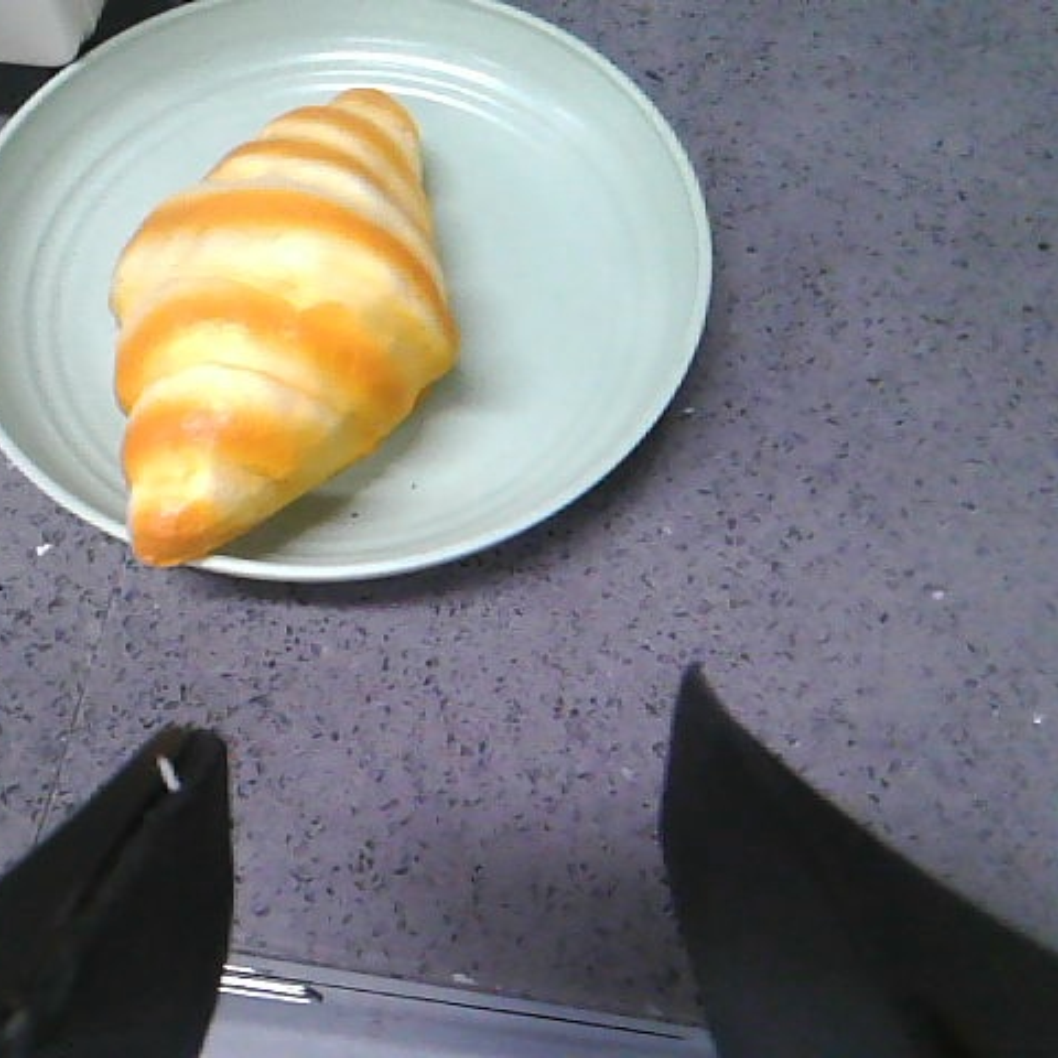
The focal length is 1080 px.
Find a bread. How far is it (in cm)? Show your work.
Location: (285, 325)
Endpoints: (182, 192), (354, 461)
Size in pixels = sqrt((354 - 182)**2 + (461 - 192)**2) = 319 px
Physical size ~ 7.5 cm
Distance = focal length * physical size / size in pixels = 1080 * 7.5 / 319 = 25.4 cm
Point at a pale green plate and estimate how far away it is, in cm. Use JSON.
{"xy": [565, 192], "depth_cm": 31.9}
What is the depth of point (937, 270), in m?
0.31
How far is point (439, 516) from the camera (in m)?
0.27
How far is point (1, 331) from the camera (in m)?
0.29
